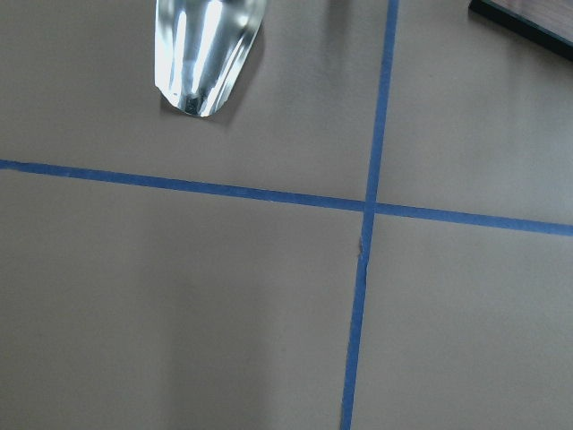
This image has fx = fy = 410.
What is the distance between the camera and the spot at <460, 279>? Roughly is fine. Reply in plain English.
From the viewpoint of this photo, the spot at <460, 279> is 37 cm away.
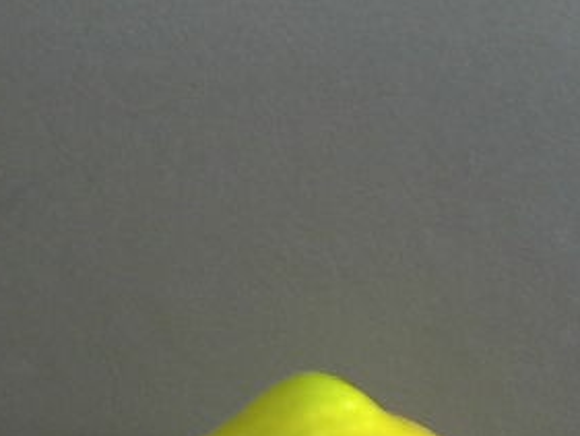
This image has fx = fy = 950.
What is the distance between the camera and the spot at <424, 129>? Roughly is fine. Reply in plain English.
From the viewpoint of this photo, the spot at <424, 129> is 17 cm away.
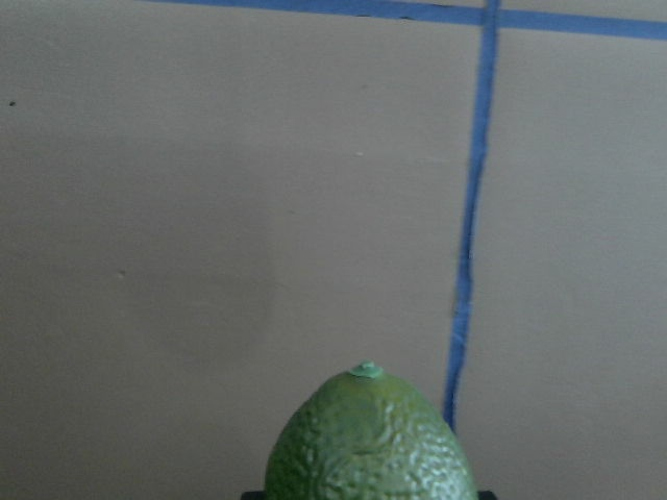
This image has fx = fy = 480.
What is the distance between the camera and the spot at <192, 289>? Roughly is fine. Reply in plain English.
From the viewpoint of this photo, the spot at <192, 289> is 28 cm away.
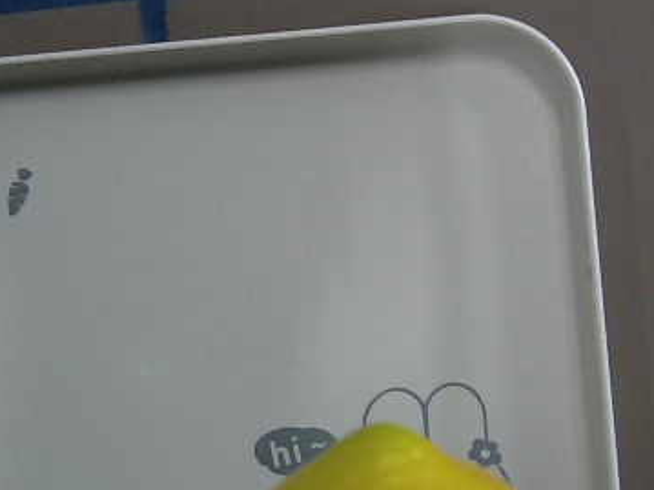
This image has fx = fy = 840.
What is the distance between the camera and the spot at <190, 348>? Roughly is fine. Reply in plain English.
From the viewpoint of this photo, the spot at <190, 348> is 30 cm away.
